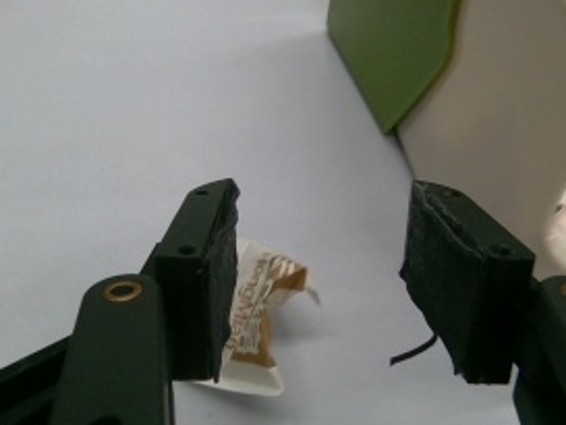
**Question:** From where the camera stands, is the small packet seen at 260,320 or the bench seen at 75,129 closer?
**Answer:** small packet

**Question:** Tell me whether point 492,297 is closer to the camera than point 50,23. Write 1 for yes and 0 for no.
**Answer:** 1

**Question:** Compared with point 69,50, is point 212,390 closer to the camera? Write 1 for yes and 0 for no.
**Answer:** 1

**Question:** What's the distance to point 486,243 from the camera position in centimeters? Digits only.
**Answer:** 7.9

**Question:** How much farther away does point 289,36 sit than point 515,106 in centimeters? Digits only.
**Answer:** 16.7

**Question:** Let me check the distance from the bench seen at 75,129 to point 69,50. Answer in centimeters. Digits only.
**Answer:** 8.0

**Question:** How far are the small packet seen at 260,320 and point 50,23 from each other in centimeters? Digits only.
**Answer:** 27.3

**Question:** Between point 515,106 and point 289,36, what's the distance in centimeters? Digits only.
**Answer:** 20.3

